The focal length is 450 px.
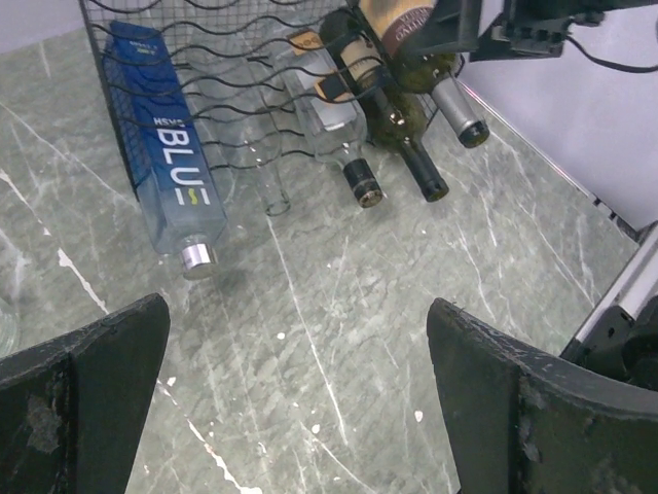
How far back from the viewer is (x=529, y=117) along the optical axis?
71.0cm

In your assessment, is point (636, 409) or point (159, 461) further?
point (159, 461)

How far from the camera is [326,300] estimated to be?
1.574ft

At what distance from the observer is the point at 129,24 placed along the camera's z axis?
495mm

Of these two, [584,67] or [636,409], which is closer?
[636,409]

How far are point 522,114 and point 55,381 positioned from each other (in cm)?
76.6

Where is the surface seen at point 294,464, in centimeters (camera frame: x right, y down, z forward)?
(-3.1, 19.7, 39.8)

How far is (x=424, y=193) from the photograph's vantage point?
1.714ft

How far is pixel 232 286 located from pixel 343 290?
0.120 meters

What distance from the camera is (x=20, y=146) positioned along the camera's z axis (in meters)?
0.472

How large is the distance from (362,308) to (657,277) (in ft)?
1.415

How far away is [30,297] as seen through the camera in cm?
40.6

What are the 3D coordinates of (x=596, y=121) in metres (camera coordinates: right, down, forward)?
(0.385, -0.180, 0.647)

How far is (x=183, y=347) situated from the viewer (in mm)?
421

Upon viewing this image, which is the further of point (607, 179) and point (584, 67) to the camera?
point (607, 179)

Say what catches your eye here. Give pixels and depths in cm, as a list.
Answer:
- wine rack [219,41]: 61.6 cm
- wine bottle [457,108]: 43.5 cm

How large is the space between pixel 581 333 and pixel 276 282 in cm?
37.2

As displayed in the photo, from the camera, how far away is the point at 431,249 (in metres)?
0.544
